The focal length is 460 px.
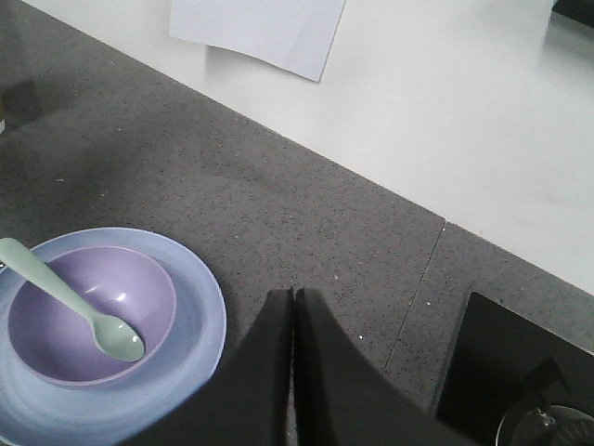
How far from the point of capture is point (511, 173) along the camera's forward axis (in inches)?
22.30

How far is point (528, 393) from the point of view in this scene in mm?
472

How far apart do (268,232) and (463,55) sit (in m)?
0.302

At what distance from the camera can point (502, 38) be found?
48.9cm

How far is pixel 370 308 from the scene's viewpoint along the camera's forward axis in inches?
20.43

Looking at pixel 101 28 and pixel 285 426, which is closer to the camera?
pixel 285 426

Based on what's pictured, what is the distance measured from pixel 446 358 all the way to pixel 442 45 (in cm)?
34.3

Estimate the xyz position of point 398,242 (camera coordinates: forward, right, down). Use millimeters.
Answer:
(602, 128, 45)

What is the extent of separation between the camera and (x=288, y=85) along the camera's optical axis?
2.142 feet

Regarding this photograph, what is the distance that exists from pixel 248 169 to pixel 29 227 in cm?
27.2

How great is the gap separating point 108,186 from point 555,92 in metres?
0.519

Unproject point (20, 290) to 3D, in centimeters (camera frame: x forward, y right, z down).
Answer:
(40.2, -24.3, 7.1)

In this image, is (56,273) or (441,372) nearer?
(56,273)

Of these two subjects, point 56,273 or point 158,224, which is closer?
point 56,273

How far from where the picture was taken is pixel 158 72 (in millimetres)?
762

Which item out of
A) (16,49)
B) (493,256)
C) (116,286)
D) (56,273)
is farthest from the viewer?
(16,49)

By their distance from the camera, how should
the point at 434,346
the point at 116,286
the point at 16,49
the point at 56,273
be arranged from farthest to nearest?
the point at 16,49 → the point at 434,346 → the point at 116,286 → the point at 56,273

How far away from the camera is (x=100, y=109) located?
66.6cm

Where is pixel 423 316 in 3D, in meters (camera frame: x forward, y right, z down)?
(0.528, 0.140, 0.123)

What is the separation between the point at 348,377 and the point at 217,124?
655 mm

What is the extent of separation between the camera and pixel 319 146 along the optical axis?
27.08 inches

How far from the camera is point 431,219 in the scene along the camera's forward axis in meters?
0.647

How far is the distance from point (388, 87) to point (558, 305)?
344 millimetres
